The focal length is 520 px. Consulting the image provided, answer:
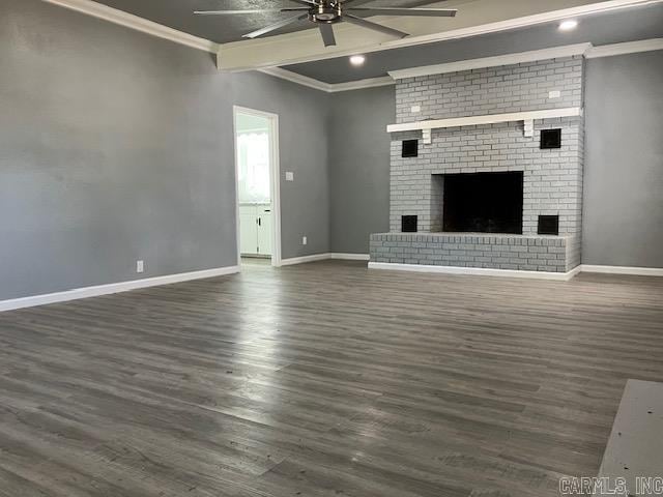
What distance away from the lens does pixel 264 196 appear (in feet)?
28.9

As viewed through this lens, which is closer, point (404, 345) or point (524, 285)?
point (404, 345)

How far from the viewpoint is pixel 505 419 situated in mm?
2057

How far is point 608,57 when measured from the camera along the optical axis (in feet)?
20.2

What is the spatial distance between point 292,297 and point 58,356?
2.22 metres

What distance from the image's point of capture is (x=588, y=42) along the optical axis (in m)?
5.89

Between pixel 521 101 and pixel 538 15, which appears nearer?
pixel 538 15

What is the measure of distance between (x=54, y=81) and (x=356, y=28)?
294 centimetres

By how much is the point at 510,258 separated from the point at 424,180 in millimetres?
1685

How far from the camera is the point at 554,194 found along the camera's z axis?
20.7 feet

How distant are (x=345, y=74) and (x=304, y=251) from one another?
2.68m

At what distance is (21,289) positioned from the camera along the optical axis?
4.48 m

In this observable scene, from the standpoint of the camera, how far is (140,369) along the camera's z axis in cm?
276

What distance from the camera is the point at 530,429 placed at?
6.45 feet

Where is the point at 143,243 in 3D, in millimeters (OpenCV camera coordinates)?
(-2015, -50, 5527)

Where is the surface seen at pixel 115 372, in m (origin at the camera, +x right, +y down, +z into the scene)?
(-1.13, 0.65, 2.71)

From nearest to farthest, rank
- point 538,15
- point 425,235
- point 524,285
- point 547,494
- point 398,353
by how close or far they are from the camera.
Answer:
point 547,494 → point 398,353 → point 538,15 → point 524,285 → point 425,235

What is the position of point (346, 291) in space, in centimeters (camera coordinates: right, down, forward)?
(15, 43, 518)

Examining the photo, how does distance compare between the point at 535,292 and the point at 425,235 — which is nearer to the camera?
the point at 535,292

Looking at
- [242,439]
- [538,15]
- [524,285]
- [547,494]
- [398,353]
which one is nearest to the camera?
[547,494]

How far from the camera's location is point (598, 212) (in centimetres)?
641

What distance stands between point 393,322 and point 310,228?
4.45 metres

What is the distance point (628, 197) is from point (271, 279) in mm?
4399
